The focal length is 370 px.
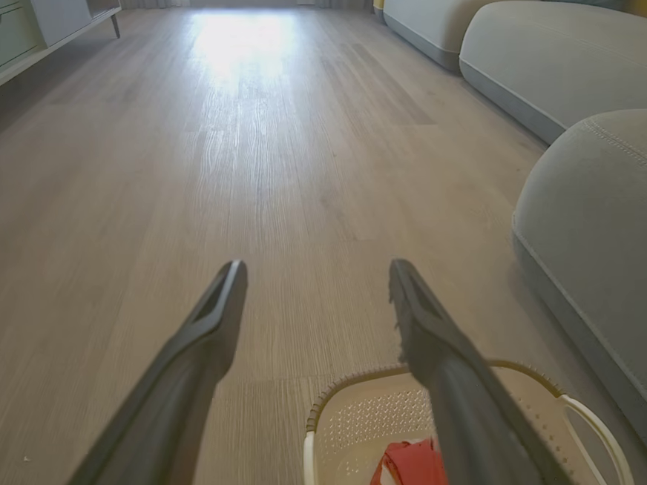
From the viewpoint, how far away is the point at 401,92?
1.517m

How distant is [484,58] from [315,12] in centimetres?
196.7

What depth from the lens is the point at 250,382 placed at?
0.558 m

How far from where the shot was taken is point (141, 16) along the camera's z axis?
99.53 inches

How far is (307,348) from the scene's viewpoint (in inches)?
23.74

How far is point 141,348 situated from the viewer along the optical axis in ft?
1.964

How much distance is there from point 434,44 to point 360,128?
0.859 m

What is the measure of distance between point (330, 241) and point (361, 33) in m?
2.064

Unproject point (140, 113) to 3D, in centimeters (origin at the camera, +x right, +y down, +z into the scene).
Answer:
(-65.7, -46.2, 128.9)

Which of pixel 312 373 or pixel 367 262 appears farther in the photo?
pixel 367 262

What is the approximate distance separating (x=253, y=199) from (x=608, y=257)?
72.0 centimetres

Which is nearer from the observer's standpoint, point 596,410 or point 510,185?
point 596,410

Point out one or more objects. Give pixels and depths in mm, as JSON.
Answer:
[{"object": "basket", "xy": [590, 424], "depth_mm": 365}]

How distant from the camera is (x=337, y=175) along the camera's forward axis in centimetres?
100.5

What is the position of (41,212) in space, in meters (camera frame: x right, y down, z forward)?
(-0.673, -0.072, 0.859)

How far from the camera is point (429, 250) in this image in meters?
0.788

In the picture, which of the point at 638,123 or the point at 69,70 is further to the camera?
the point at 69,70

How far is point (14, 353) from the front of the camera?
0.587m
